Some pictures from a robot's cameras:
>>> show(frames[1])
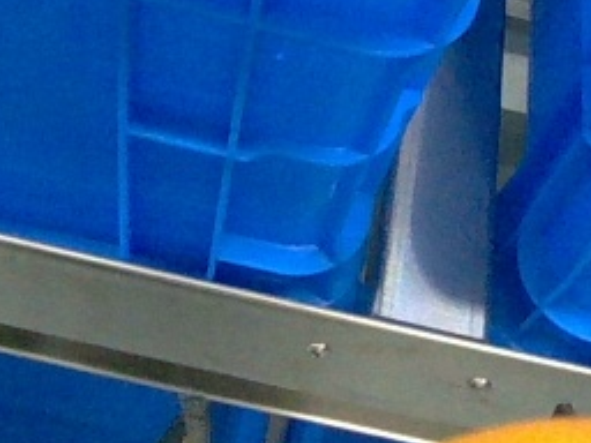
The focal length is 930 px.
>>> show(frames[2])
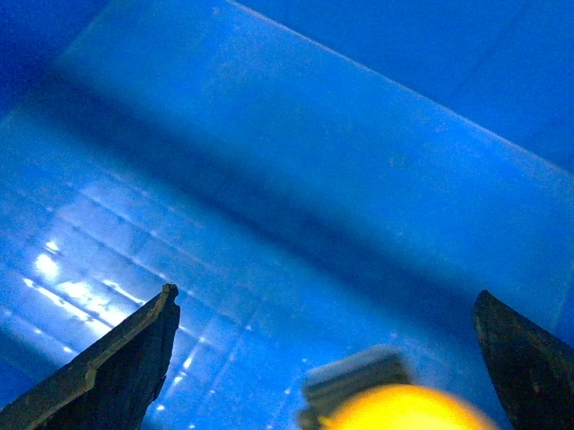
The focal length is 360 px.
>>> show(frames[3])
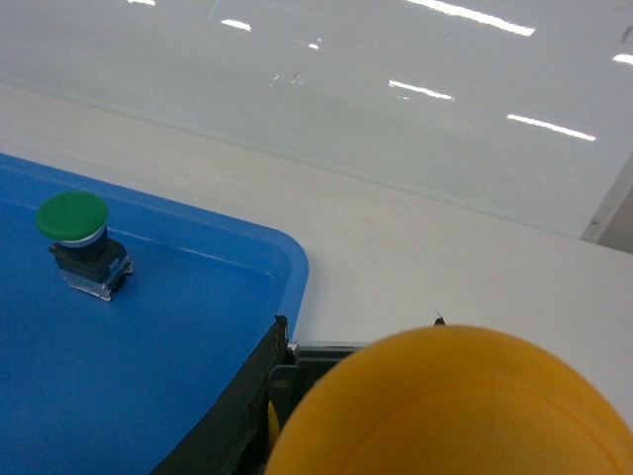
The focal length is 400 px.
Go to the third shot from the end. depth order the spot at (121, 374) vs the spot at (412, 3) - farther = The spot at (121, 374)
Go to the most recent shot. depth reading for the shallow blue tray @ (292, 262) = 295 mm
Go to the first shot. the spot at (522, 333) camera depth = 303 mm
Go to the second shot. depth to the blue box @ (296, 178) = 254 mm
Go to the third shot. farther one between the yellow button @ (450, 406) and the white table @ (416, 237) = The white table
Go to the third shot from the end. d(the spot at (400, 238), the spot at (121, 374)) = 116 mm
